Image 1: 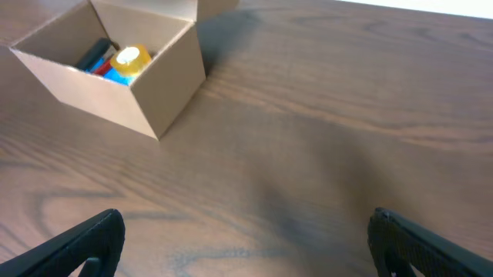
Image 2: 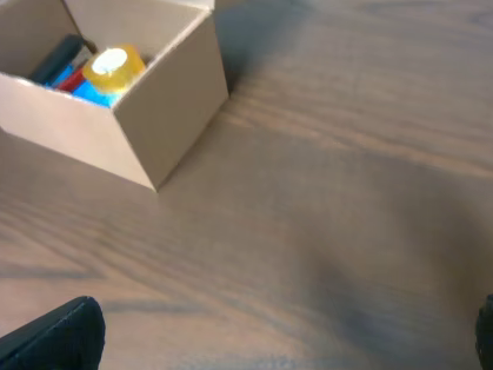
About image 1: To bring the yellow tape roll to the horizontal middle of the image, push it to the right.
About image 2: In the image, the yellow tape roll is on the left.
